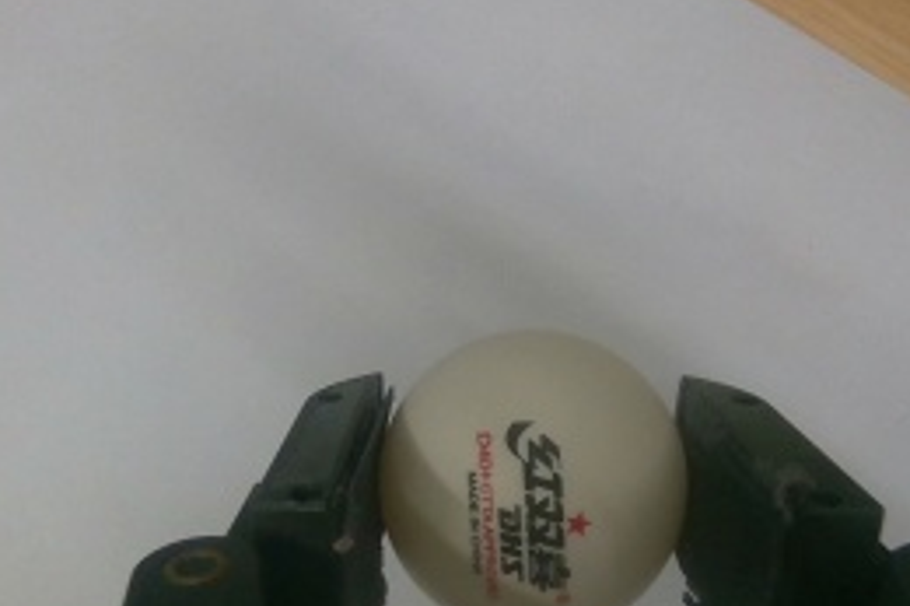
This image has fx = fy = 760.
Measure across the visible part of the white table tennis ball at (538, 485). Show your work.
Real size ≈ 3.6 cm
Endpoints: (383, 485), (684, 485)
Size in the image = 684 - 383 = 301 px
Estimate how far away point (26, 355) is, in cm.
21.7
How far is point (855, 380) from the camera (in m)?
0.226
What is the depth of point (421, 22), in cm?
24.8
